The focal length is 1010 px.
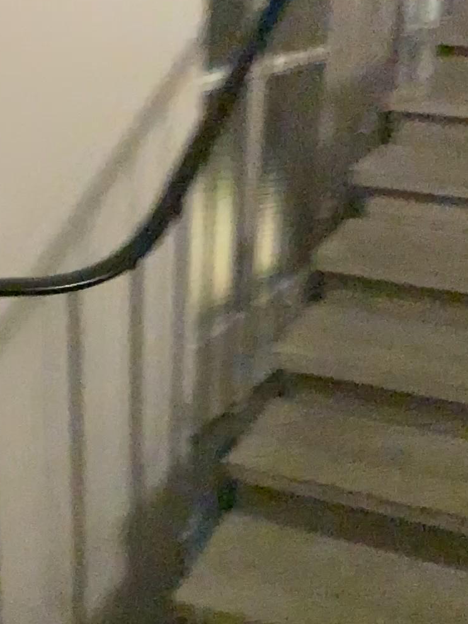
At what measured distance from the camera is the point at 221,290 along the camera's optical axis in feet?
8.85

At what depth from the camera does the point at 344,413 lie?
95.8 inches

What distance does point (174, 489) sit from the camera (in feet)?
9.22

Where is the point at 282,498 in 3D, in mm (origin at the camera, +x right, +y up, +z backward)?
(116, -444, -2373)

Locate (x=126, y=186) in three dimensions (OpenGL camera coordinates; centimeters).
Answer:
(-25, 29, -234)

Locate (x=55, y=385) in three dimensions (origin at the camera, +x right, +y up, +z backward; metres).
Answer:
(-0.40, -0.17, -2.25)

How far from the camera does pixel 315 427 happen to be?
2390 mm

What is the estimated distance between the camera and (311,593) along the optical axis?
2075 mm

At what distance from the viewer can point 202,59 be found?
2588mm

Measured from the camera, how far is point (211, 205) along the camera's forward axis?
2674 millimetres

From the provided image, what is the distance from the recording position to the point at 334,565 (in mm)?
2159

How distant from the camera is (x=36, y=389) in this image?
7.18 feet

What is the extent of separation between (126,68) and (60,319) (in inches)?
22.4
